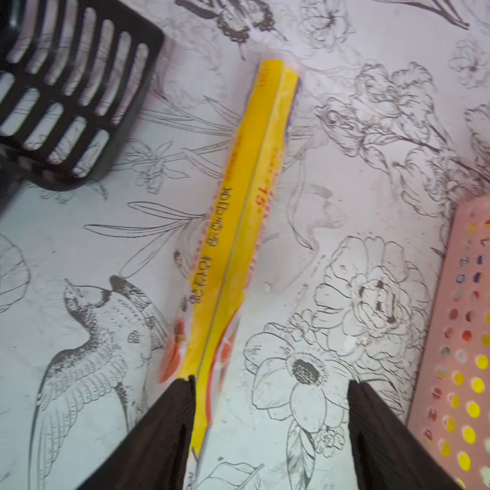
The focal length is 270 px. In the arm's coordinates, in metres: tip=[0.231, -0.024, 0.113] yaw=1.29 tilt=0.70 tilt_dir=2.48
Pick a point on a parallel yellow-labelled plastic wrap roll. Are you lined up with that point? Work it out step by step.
Parallel yellow-labelled plastic wrap roll: at (205, 325)
Going straight down, the gripper lands at: (236, 350)
Error right in the picture: about -0.020 m
Error up in the picture: about 0.016 m
Picture right, in the arm's axes = (cos(yaw), sin(yaw)) = (cos(1.29), sin(1.29)) = (0.277, 0.961)
Picture up, in the arm's axes = (-sin(yaw), cos(yaw)) = (-0.961, 0.277)
Move = error right * picture right + error up * picture up = -0.020 * (0.277, 0.961) + 0.016 * (-0.961, 0.277) = (-0.021, -0.015) m
Goal = tip + move = (0.231, -0.024) + (-0.021, -0.015) = (0.210, -0.039) m
Distance to move = sqrt((-0.021)^2 + (-0.015)^2) = 0.026 m
Lined up (within 0.02 m)? 0.026 >= 0.02, so no
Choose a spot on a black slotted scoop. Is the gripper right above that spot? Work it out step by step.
Black slotted scoop: at (28, 77)
Going straight down, the gripper lands at: (236, 350)
Error right in the picture: about -0.137 m
Error up in the picture: about 0.165 m
Picture right, in the arm's axes = (cos(yaw), sin(yaw)) = (cos(1.29), sin(1.29)) = (0.277, 0.961)
Picture up, in the arm's axes = (-sin(yaw), cos(yaw)) = (-0.961, 0.277)
Move = error right * picture right + error up * picture up = -0.137 * (0.277, 0.961) + 0.165 * (-0.961, 0.277) = (-0.197, -0.086) m
Goal = tip + move = (0.231, -0.024) + (-0.197, -0.086) = (0.034, -0.110) m
Distance to move = sqrt((-0.197)^2 + (-0.086)^2) = 0.215 m
Lined up (within 0.02 m)? 0.215 >= 0.02, so no
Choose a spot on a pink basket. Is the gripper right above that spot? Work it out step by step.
Pink basket: at (486, 307)
Going straight down, the gripper lands at: (236, 350)
Error right in the picture: about 0.177 m
Error up in the picture: about 0.022 m
Picture right, in the arm's axes = (cos(yaw), sin(yaw)) = (cos(1.29), sin(1.29)) = (0.277, 0.961)
Picture up, in the arm's axes = (-sin(yaw), cos(yaw)) = (-0.961, 0.277)
Move = error right * picture right + error up * picture up = 0.177 * (0.277, 0.961) + 0.022 * (-0.961, 0.277) = (0.028, 0.176) m
Goal = tip + move = (0.231, -0.024) + (0.028, 0.176) = (0.259, 0.152) m
Distance to move = sqrt(0.028^2 + 0.176^2) = 0.178 m
Lined up (within 0.02 m)? 0.178 >= 0.02, so no
